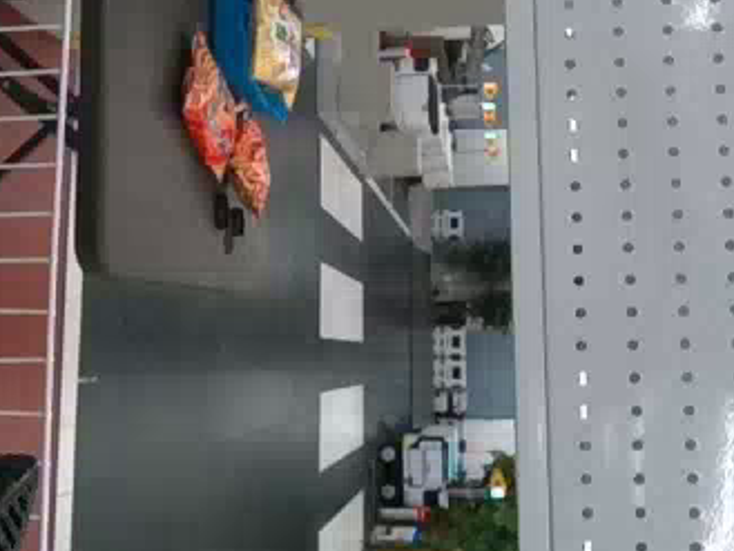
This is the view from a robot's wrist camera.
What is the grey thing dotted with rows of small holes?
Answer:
A perforated panel
What's the camera's distance to the spot at pixel (201, 99), in cm? Roughly is fine.
Answer:
About 144 centimeters.
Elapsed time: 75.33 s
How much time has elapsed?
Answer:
75.33 s
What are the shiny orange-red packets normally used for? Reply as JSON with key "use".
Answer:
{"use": "holding packaged food such as snacks"}
Need the closer of the spot at pixel (636, 489) and the point at pixel (143, 30) to the camera.
Answer:
The spot at pixel (636, 489) is nearer.
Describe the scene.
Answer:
The view looks turned on its side and shows what seems to be a shop interior, with shiny snack-style packets on a dark grey surface. A grey panel full of small holes runs down the right side, and white wire bars are at the left. Blurry shelves or equipment and some greenery appear in the background.
